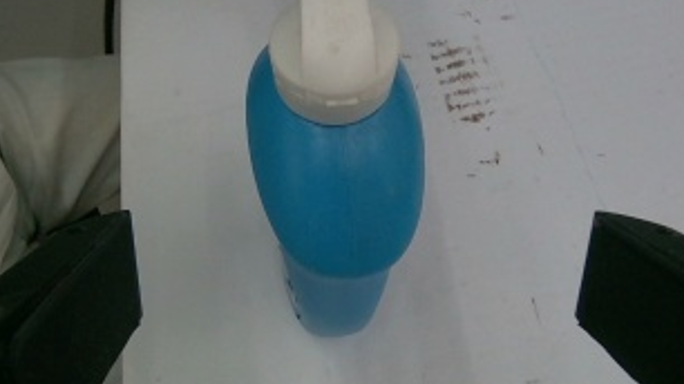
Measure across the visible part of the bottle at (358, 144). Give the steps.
Actual size ~ 4.9 cm
Endpoints: (251, 160), (421, 135)
Size in the image = sqrt((421 - 251)**2 + (160 - 135)**2) = 172 px
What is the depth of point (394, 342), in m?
0.274
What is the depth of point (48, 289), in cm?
6.8
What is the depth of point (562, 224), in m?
0.298
